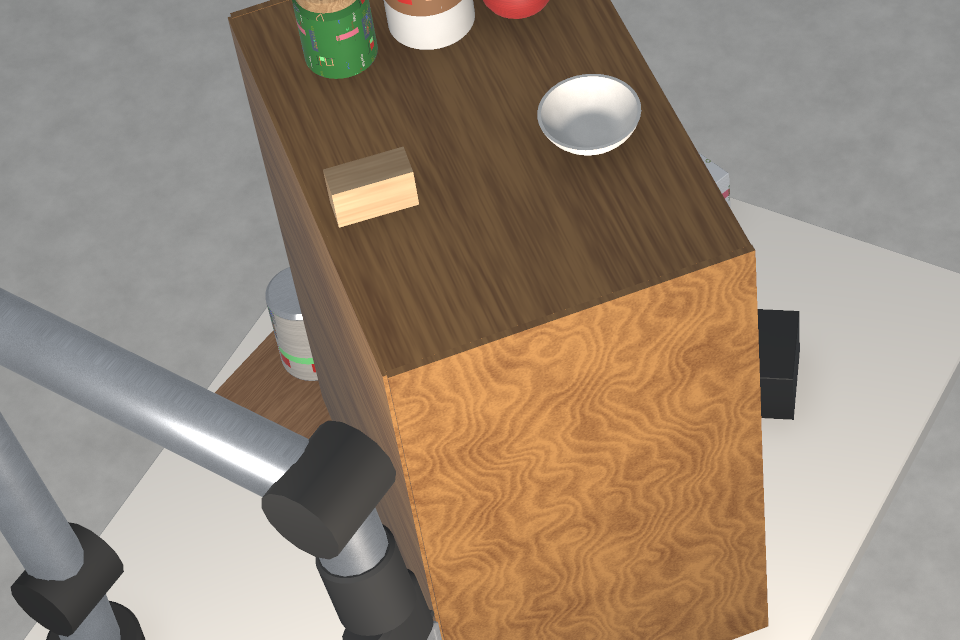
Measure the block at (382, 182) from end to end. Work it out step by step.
True size ≈ 6.9 cm
Edge pixels: (330, 198), (413, 174)
Size in pixels = √((413 − 330)² + (198 − 174)²) = 86 px
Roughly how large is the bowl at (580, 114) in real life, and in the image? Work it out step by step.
True size ≈ 8.5 cm
Edge pixels: (537, 114), (640, 114)
Size in pixels = 640 − 537 = 103 px
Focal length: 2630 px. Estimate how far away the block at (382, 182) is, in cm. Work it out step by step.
Depth = focal length × true size / size in pixels = 2630 × 6.9 / 86 = 211.0 cm
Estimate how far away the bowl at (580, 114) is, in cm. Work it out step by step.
Depth = focal length × true size / size in pixels = 2630 × 8.5 / 103 = 217.0 cm
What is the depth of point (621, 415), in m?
2.172
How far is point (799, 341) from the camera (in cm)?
268.7
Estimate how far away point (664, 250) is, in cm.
208.2
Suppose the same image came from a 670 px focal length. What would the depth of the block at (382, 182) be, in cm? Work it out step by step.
Depth = focal length × true size / size in pixels = 670 × 6.9 / 86 = 53.8 cm
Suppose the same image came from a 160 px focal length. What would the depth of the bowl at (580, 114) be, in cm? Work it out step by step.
Depth = focal length × true size / size in pixels = 160 × 8.5 / 103 = 13.2 cm
